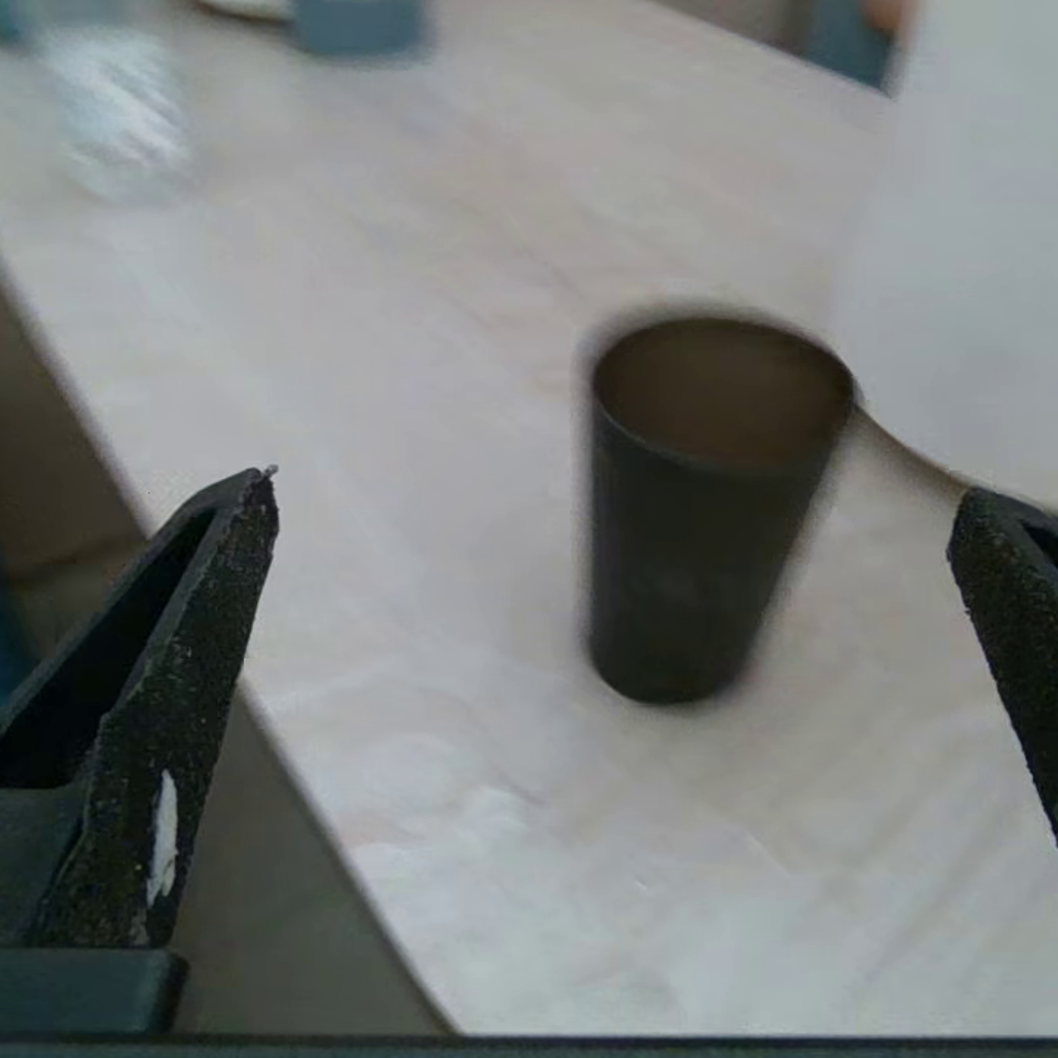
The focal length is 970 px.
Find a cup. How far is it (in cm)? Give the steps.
Position in the image: (719, 387)
Endpoints: (718, 690), (722, 314)
Apparent size = sqrt((722 - 718)^2 + (690 - 314)^2) = 376 px
Physical size: about 12.4 cm
Depth = focal length * physical size / apparent size = 970 * 12.4 / 376 = 32.0 cm
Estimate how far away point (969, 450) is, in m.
0.406
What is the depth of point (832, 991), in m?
0.264
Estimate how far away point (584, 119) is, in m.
0.769
